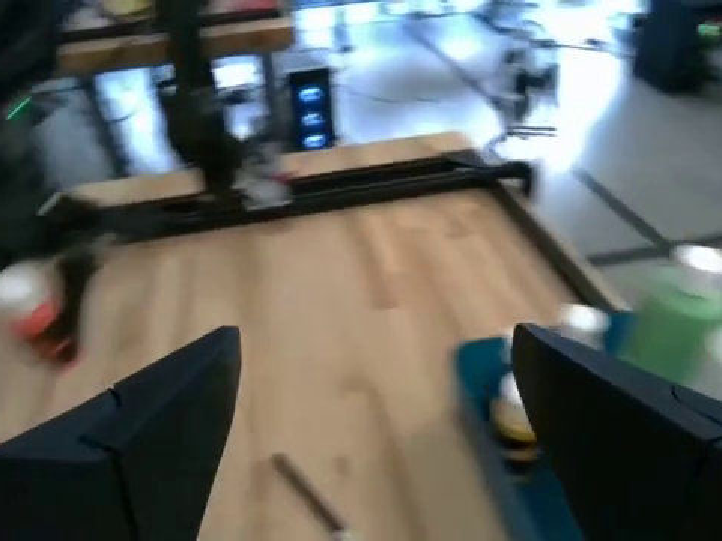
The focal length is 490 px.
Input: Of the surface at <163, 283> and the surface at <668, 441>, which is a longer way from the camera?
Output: the surface at <163, 283>
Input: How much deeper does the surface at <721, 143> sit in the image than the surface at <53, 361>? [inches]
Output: 83.1 inches
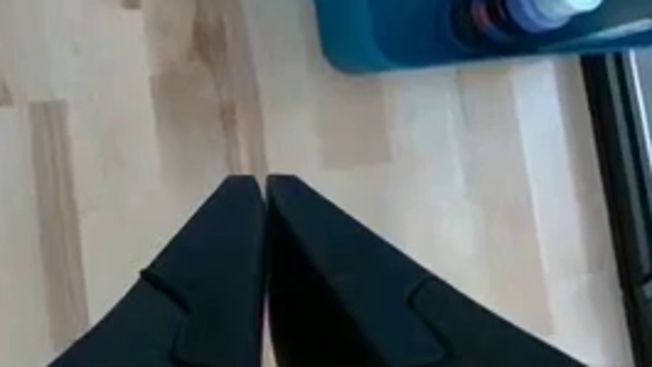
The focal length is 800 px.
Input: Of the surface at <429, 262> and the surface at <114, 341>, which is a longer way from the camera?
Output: the surface at <429, 262>
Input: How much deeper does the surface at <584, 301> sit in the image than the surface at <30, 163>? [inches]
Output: 5.2 inches
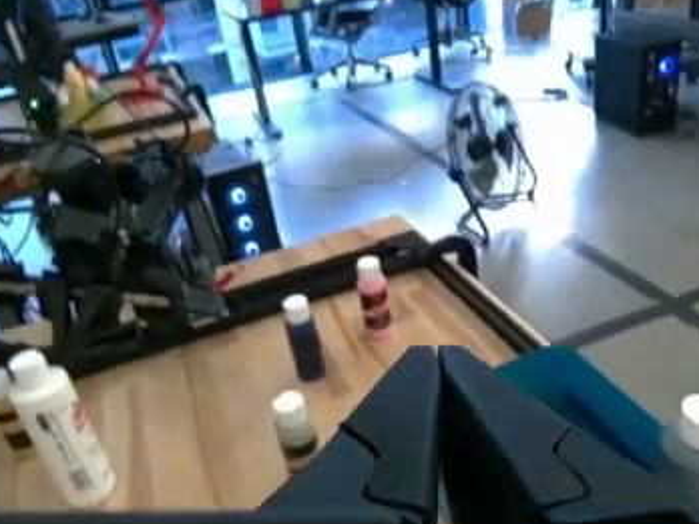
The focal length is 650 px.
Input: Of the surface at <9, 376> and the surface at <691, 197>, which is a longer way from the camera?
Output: the surface at <691, 197>
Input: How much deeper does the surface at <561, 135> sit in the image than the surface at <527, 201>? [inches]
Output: 24.6 inches
